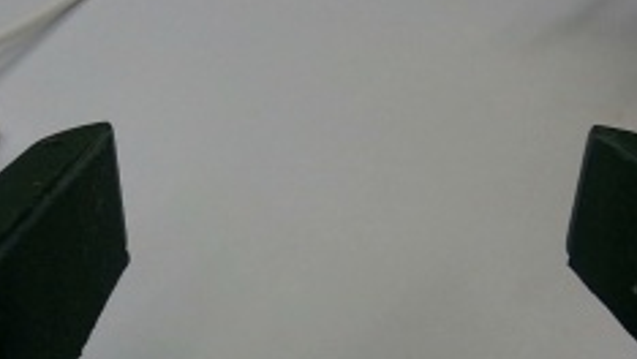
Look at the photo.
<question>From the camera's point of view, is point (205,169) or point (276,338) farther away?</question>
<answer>point (205,169)</answer>
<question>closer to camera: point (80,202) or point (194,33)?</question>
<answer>point (80,202)</answer>
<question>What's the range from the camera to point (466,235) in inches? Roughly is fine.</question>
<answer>9 in</answer>
